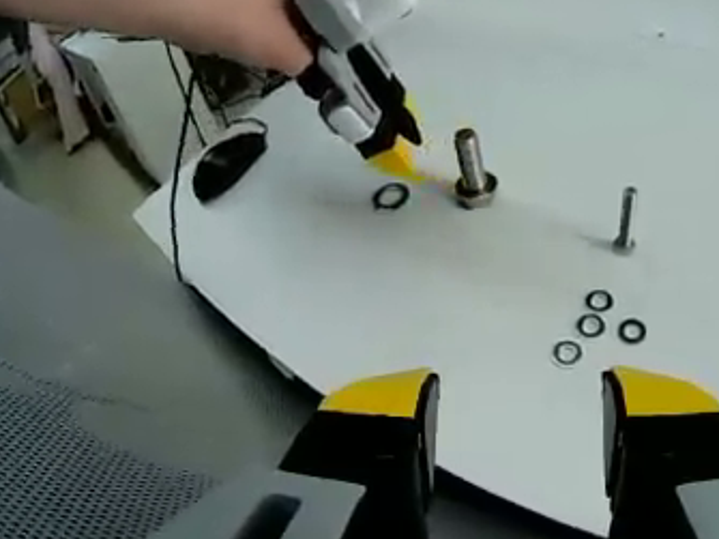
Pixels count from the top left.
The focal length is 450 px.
Prompt: In three-dimensional space, how far apart are the spot at [672, 1] and the spot at [207, 321]? A rough figure will do. Say it as you would aloud.
Response: eighty centimetres

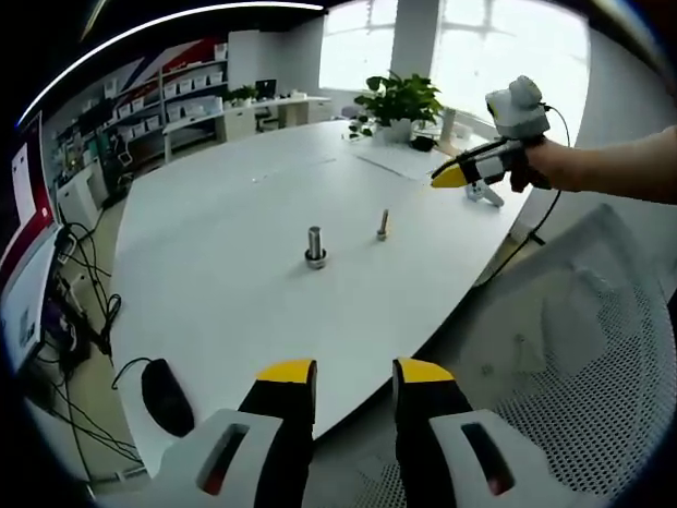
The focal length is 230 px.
Prompt: In three-dimensional space, how far apart are the spot at [277, 147] and the spot at [527, 336]? A rough figure will do. Say it as you would aloud.
Response: ninety-seven centimetres

